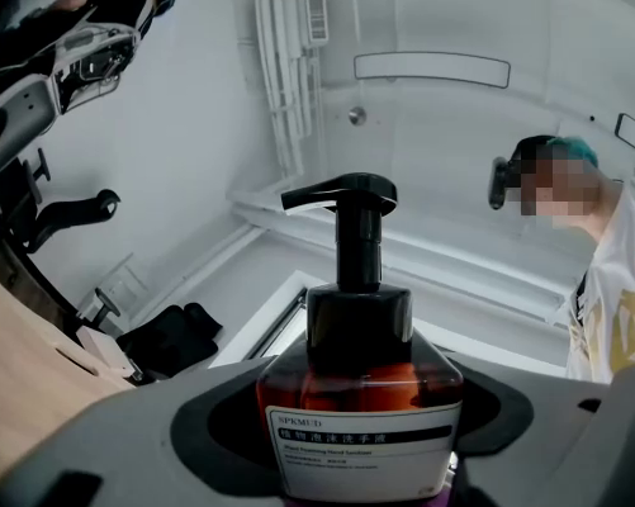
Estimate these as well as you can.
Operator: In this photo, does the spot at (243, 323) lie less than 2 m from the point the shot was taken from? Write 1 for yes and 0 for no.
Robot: 1
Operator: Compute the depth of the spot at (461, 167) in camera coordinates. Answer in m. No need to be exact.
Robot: 1.54 m from the camera.
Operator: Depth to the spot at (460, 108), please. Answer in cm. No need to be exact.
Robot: I'd estimate 125 cm.
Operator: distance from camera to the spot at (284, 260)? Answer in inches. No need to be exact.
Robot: Maybe 73 in.
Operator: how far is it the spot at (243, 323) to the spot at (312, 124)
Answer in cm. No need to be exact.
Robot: Just about 226 cm.
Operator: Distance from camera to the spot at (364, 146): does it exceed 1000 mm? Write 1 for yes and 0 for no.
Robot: 1
